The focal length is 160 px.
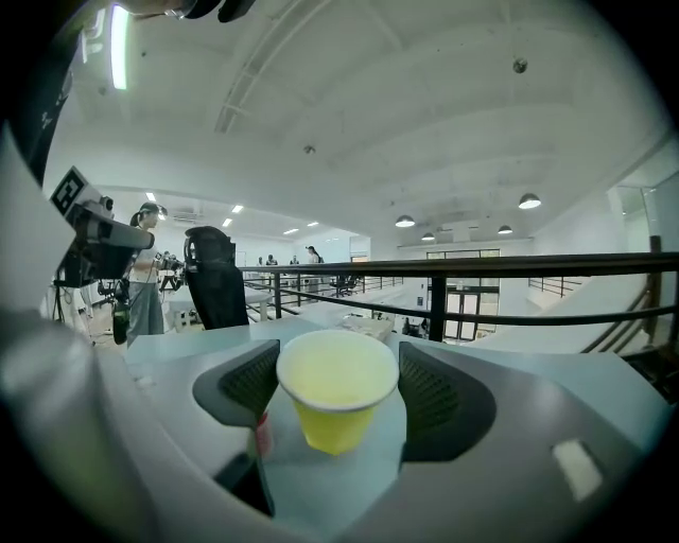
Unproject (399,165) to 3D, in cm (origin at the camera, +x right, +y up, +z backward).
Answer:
(145.2, 244.3, -348.7)

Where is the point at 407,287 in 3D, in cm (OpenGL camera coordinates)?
(302.9, -106.4, -688.8)

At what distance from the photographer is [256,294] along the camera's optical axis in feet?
4.285

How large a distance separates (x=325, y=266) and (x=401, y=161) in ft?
12.228

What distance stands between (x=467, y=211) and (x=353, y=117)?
5039 millimetres

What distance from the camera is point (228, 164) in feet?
7.607

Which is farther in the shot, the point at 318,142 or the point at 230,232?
the point at 230,232

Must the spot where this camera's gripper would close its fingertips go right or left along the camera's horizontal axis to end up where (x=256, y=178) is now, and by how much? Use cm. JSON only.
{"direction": "left", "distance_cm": 170.0}

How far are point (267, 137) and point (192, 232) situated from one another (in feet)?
10.274

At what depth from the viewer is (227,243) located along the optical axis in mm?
584

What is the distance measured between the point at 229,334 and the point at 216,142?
3.348 m

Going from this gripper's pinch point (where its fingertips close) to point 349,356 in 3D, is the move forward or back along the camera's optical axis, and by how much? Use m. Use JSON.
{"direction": "back", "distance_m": 0.021}

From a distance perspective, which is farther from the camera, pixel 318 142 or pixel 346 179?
pixel 346 179

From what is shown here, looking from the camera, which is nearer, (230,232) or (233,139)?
(233,139)

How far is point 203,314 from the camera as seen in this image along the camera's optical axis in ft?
2.223

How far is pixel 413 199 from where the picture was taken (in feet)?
16.209

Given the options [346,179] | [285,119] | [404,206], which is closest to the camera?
[285,119]

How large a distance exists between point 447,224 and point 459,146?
10.423ft

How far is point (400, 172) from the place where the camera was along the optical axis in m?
3.705

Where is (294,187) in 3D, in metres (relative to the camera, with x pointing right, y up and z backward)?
(-1.079, 1.798, -3.447)

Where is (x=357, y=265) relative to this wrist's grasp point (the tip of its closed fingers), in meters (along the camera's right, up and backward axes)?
(0.094, 0.046, -0.755)

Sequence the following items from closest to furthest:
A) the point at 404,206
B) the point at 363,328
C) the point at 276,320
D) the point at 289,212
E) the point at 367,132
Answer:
the point at 363,328
the point at 276,320
the point at 367,132
the point at 289,212
the point at 404,206

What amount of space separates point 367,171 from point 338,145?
1.129m

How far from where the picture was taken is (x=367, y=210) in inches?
212.12

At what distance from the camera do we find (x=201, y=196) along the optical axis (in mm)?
2180

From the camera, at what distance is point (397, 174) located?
149.89 inches

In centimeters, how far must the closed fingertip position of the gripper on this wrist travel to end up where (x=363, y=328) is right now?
42.9
